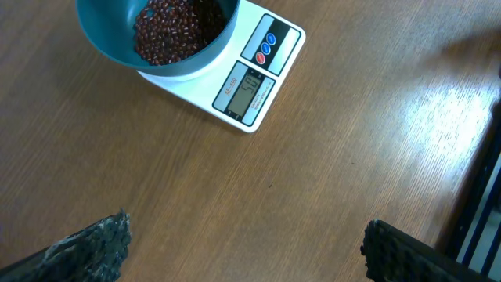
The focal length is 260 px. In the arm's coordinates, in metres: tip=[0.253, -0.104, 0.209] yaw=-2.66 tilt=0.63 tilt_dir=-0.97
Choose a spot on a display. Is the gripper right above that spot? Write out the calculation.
Display: at (251, 82)
Spot straight below the gripper: (265, 199)
Offset right in the picture ≈ -0.017 m
Offset up in the picture ≈ 0.144 m
Picture right, in the arm's axes = (cos(yaw), sin(yaw)) = (cos(-2.66), sin(-2.66)) = (-0.886, -0.463)
Picture up, in the arm's axes = (-sin(yaw), cos(yaw)) = (0.463, -0.886)
Move = offset right · picture right + offset up · picture up = -0.017 · (-0.886, -0.463) + 0.144 · (0.463, -0.886) = (0.082, -0.120) m
Target = tip + move = (0.253, -0.104) + (0.082, -0.120) = (0.335, -0.224) m
Distance to move = √(0.082² + (-0.120)²) = 0.145 m
Lined up (within 0.02 m)? 0.145 ≥ 0.02, so no
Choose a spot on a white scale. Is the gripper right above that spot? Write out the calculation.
White scale: at (232, 88)
Spot straight below the gripper: (265, 199)
Offset right in the picture ≈ -0.041 m
Offset up in the picture ≈ 0.135 m
Picture right, in the arm's axes = (cos(yaw), sin(yaw)) = (cos(-2.66), sin(-2.66)) = (-0.886, -0.463)
Picture up, in the arm's axes = (-sin(yaw), cos(yaw)) = (0.463, -0.886)
Move = offset right · picture right + offset up · picture up = -0.041 · (-0.886, -0.463) + 0.135 · (0.463, -0.886) = (0.099, -0.101) m
Target = tip + move = (0.253, -0.104) + (0.099, -0.101) = (0.352, -0.205) m
Distance to move = √(0.099² + (-0.101)²) = 0.141 m
Lined up (within 0.02 m)? 0.141 ≥ 0.02, so no
